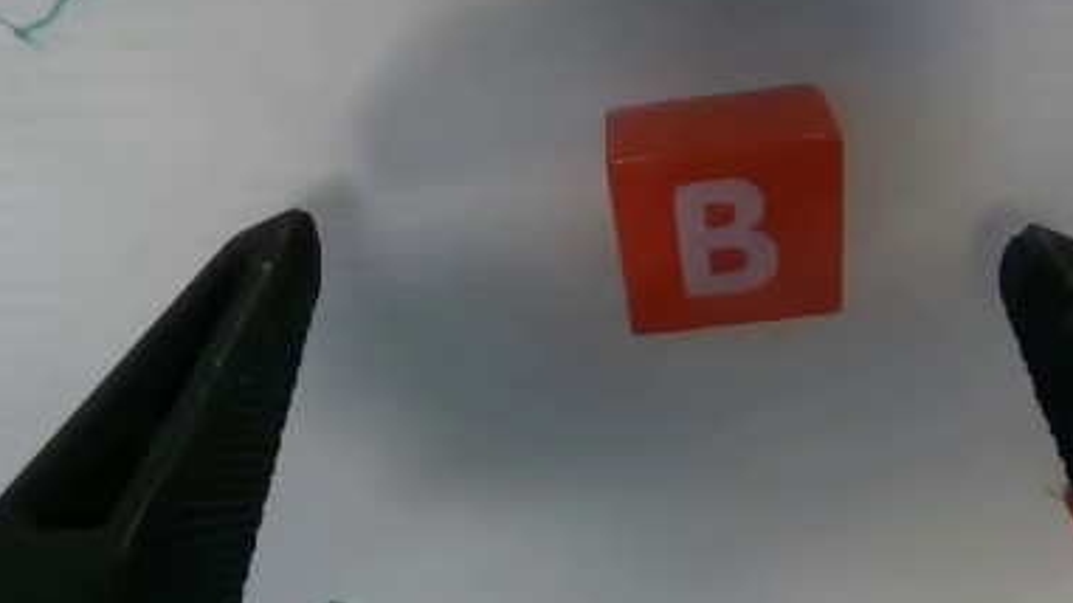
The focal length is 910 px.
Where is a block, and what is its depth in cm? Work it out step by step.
Position in the image: (722, 162)
Edge pixels: (614, 223), (840, 196)
Apparent size = √((840 - 614)² + (223 - 196)²) = 228 px
True size ≈ 2.9 cm
Distance = focal length × true size / apparent size = 910 × 2.9 / 228 = 11.6 cm
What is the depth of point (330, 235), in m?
0.139
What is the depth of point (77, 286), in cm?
14.4
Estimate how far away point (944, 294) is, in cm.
14.5
